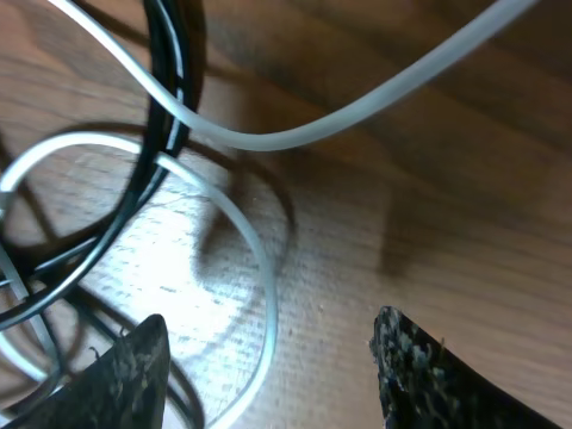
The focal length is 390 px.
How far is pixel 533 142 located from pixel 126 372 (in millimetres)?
105

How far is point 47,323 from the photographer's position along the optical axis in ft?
0.383

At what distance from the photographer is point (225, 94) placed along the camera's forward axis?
9.5 cm

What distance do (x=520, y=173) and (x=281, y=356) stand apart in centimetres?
8.5

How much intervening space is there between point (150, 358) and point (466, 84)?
0.312 ft

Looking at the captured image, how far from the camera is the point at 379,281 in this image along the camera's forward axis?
0.369ft

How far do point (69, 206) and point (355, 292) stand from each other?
0.085 metres

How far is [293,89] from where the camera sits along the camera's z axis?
0.095 meters

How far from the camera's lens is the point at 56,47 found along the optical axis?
0.298ft

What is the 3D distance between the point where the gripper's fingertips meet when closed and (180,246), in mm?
38

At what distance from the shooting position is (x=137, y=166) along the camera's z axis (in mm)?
98

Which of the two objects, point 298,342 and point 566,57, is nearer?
point 566,57

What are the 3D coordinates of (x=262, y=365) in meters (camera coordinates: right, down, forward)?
(-0.008, 0.048, 0.123)

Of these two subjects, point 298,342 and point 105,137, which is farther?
point 298,342

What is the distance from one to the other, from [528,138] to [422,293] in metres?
0.049

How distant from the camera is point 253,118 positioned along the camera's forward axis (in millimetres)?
97

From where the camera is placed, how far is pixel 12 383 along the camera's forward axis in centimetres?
12.7

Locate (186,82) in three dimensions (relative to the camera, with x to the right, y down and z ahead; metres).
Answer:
(-0.024, -0.032, 0.092)

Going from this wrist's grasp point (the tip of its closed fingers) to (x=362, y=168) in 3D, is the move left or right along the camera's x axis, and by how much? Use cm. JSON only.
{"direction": "right", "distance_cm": 2.6}

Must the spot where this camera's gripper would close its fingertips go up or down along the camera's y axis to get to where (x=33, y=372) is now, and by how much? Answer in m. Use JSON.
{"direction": "down", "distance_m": 0.019}

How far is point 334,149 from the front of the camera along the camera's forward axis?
0.100 m

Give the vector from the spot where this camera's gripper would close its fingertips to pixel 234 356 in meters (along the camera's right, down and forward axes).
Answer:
(-0.010, 0.011, 0.027)

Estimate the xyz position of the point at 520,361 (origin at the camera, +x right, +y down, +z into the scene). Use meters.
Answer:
(0.071, 0.045, 0.121)

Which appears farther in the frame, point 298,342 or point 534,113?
point 298,342

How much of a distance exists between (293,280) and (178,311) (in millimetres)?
37
